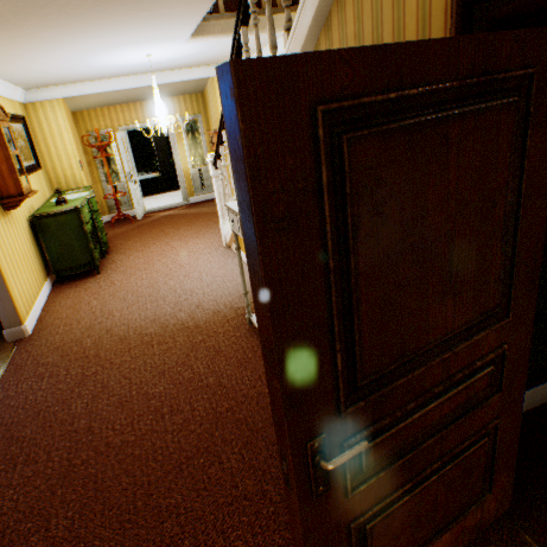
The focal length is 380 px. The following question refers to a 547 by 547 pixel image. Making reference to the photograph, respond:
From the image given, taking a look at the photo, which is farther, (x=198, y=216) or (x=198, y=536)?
(x=198, y=216)

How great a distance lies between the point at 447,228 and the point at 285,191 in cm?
63

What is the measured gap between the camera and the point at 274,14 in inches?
215

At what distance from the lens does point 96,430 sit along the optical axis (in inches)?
117

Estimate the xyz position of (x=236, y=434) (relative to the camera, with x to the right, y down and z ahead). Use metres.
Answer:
(-0.28, 1.16, 2.80)

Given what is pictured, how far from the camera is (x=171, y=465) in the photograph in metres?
2.61

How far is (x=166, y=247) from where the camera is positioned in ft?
23.2

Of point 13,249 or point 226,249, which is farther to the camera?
point 226,249

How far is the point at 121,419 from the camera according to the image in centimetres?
305

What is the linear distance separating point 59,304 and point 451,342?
5.33 metres

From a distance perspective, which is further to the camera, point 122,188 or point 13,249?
point 122,188

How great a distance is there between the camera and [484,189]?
129 cm

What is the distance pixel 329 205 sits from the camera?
985 millimetres

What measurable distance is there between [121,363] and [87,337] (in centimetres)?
86

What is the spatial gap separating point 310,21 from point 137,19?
2356mm

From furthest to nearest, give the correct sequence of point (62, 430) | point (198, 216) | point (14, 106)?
point (198, 216) > point (14, 106) > point (62, 430)

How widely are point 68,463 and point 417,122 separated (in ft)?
10.1

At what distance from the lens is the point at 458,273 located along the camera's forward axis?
135cm

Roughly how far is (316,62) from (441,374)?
46.7 inches

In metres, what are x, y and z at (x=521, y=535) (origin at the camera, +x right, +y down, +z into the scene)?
(1.22, 1.29, 2.05)

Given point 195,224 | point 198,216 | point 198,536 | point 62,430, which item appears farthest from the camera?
point 198,216

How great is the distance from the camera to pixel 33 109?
709cm

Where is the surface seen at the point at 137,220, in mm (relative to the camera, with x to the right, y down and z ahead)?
(-3547, -1395, 9519)
